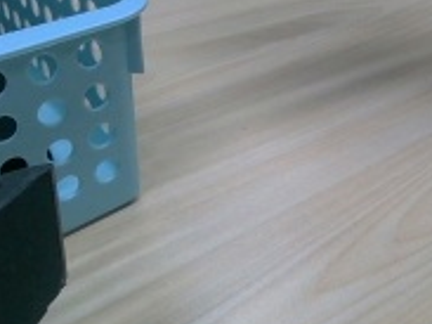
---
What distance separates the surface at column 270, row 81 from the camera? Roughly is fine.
0.29 m
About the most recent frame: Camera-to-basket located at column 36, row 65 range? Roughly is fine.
0.16 m
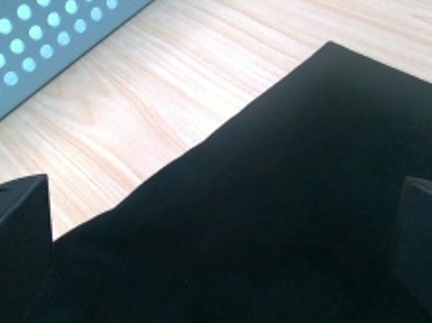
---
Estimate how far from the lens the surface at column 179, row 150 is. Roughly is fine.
0.24 m
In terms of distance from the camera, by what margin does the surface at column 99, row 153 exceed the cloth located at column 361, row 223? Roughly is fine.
0.07 m
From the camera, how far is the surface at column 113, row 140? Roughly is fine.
0.25 m
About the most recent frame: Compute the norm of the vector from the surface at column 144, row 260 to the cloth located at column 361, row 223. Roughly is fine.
0.09 m
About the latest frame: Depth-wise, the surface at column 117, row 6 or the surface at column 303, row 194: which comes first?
the surface at column 303, row 194
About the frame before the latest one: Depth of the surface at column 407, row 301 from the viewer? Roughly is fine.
0.17 m
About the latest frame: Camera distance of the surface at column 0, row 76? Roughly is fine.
0.26 m
